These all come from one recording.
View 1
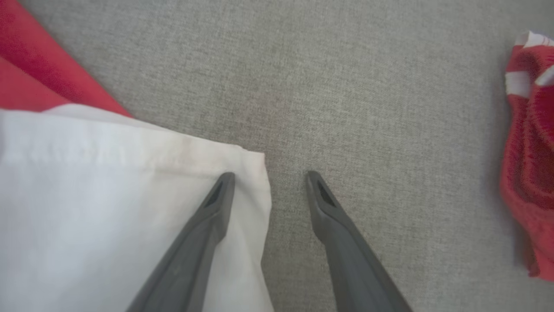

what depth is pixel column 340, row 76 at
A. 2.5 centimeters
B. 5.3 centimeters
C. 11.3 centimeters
C. 11.3 centimeters
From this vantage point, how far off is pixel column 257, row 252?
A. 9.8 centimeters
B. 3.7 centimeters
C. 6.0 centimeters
A. 9.8 centimeters
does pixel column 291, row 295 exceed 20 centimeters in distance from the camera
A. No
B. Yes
A. No
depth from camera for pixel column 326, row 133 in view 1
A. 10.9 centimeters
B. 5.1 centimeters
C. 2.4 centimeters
A. 10.9 centimeters
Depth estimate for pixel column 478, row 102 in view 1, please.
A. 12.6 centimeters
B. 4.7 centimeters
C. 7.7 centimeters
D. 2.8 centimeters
A. 12.6 centimeters
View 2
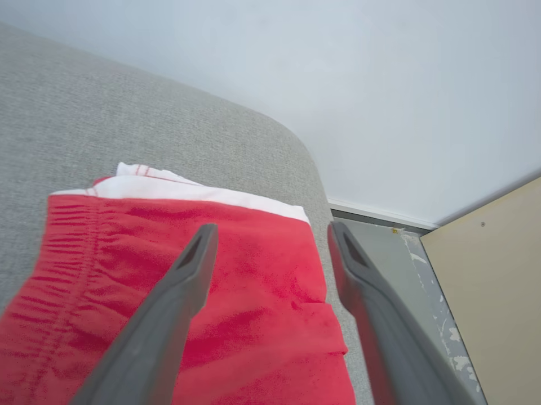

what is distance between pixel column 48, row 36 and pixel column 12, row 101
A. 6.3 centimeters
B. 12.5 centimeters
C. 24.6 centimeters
C. 24.6 centimeters
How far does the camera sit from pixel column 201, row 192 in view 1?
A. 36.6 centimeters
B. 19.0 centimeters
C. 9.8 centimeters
C. 9.8 centimeters
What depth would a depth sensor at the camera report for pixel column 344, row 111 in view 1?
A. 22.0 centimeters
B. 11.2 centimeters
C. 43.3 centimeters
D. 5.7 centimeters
B. 11.2 centimeters
